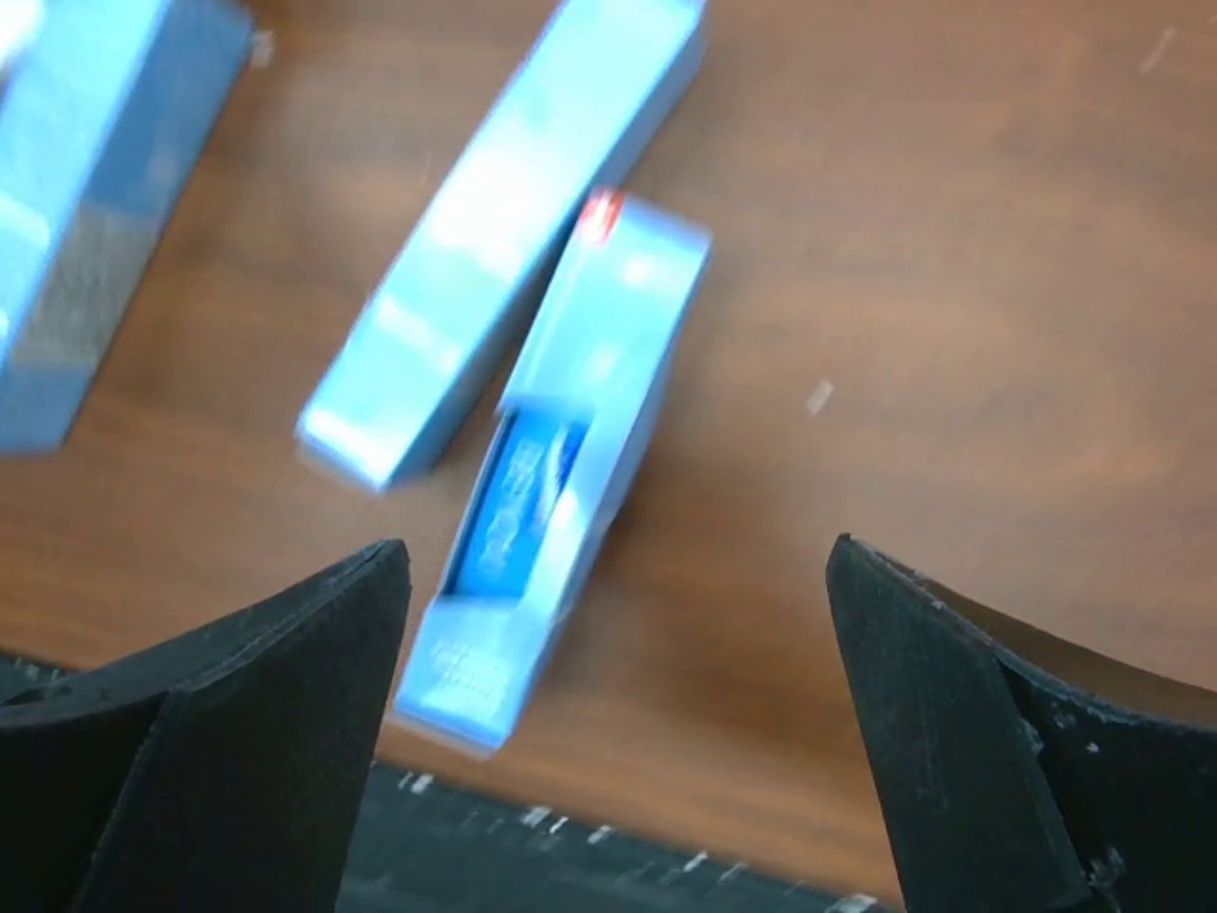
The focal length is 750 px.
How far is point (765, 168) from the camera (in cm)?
23.1
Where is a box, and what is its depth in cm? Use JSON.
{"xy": [611, 65], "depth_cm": 19.7}
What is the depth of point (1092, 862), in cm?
6.8
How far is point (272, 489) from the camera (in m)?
0.259
